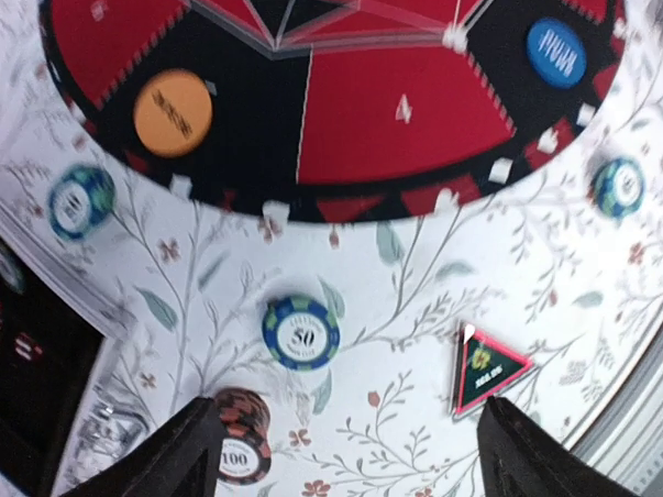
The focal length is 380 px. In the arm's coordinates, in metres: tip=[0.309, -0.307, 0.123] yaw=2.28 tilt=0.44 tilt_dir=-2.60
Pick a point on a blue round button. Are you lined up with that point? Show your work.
Blue round button: pixel (555, 50)
Where the gripper would land: (335, 325)
Offset right in the picture ≈ 0.149 m
Offset up in the picture ≈ 0.172 m
Picture right, in the arm's axes = (cos(yaw), sin(yaw)) = (cos(2.28), sin(2.28)) = (-0.651, 0.759)
Picture up, in the arm's axes = (-sin(yaw), cos(yaw)) = (-0.759, -0.651)
Move = offset right × picture right + offset up × picture up = 0.149 × (-0.651, 0.759) + 0.172 × (-0.759, -0.651) = (-0.228, 0.001) m
Goal = tip + move = (0.309, -0.307) + (-0.228, 0.001) = (0.081, -0.306) m
Length of the move = √((-0.228)² + 0.001²) = 0.228 m
Lined up (within 0.02 m)? 0.228 ≥ 0.02, so no
